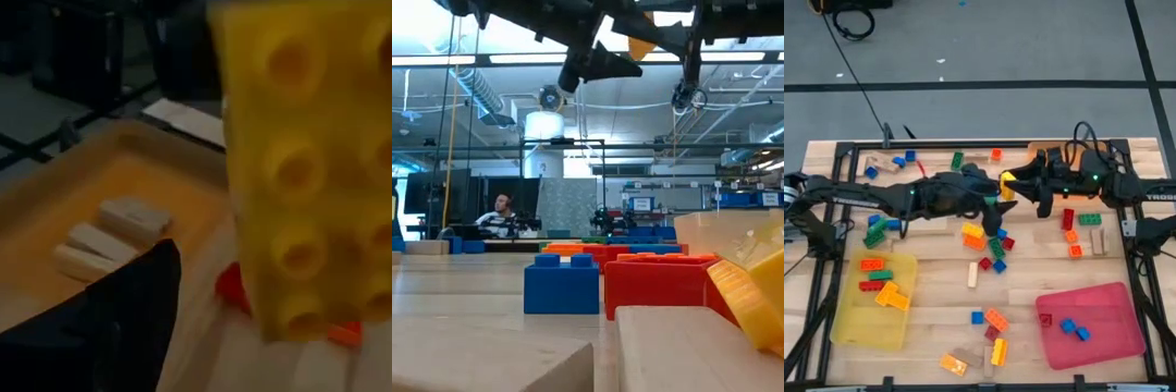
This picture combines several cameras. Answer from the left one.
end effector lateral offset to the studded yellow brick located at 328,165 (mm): right: 3
